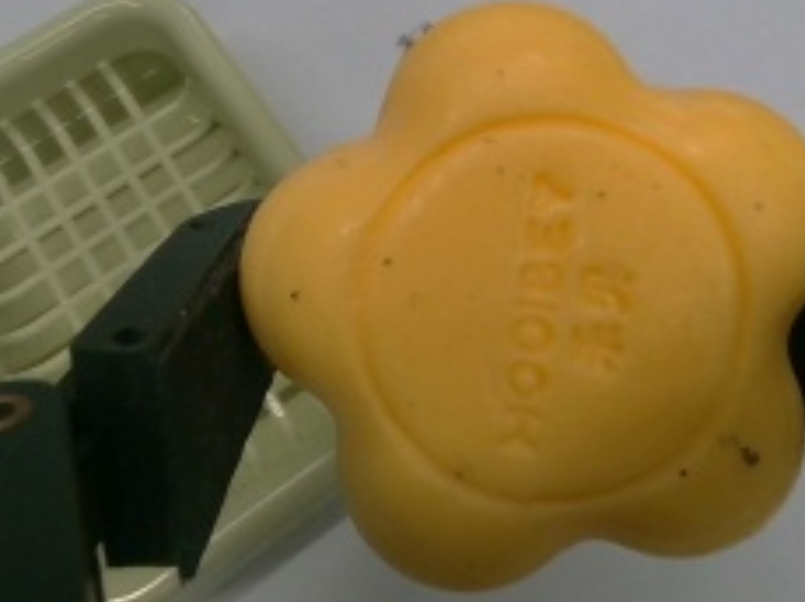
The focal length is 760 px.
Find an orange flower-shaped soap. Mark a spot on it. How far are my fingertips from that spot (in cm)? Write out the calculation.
Where the fingertips would meet: pixel (502, 257), depth ≈ 11.4 cm
Orange flower-shaped soap: pixel (533, 267), depth ≈ 6.8 cm
Ahead = object depth − fingertip depth = 6.8 − 11.4 = -4.6 cm
Right of the fingertips ≈ -0.1 cm
Down from the fingertips ≈ -0.2 cm
Distance = √(ahead² + right² + down²) = √((-4.6)² + (-0.1)² + (-0.2)²) = 4.6 cm
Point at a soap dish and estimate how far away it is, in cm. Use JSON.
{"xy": [33, 173], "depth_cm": 17.9}
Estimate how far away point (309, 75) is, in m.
0.204
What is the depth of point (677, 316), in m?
0.068
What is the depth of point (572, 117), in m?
0.069
